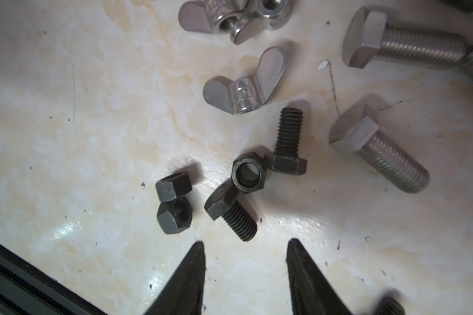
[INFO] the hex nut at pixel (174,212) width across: 0.022 m.
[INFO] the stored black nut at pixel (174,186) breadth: 0.014 m.
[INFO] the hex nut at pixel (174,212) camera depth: 0.127 m.
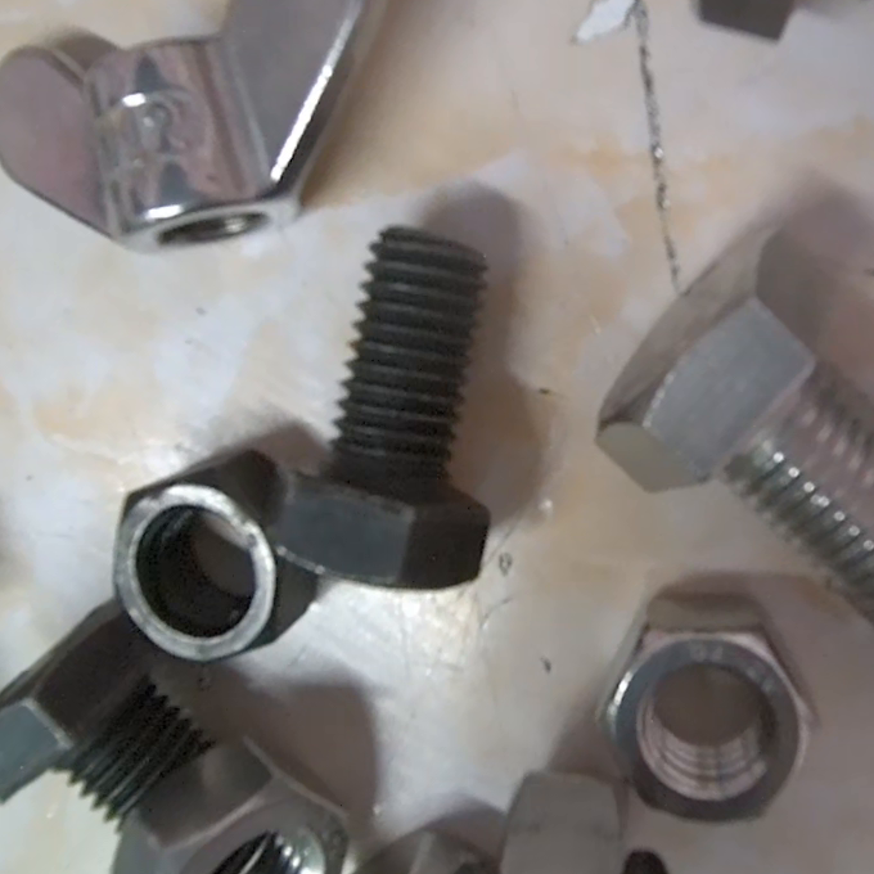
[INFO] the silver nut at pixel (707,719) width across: 0.021 m.
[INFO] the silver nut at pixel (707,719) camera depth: 0.102 m.
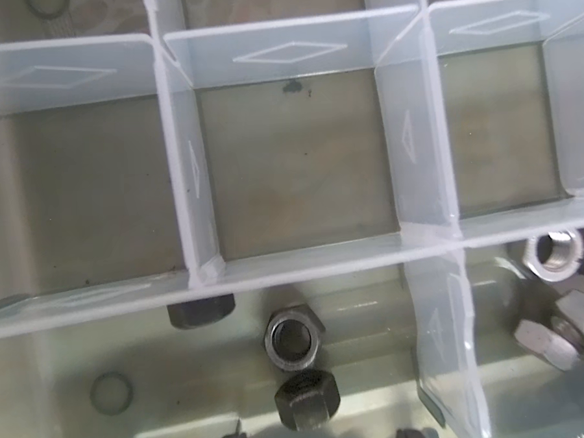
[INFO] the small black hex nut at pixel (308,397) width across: 0.023 m.
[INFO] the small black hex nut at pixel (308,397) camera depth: 0.153 m.
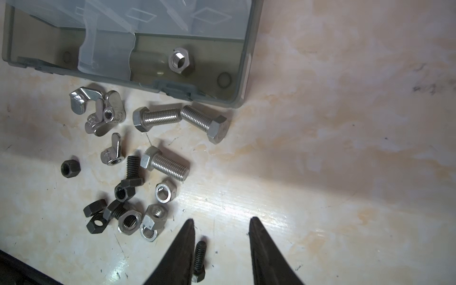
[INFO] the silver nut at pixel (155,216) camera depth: 0.188 m.
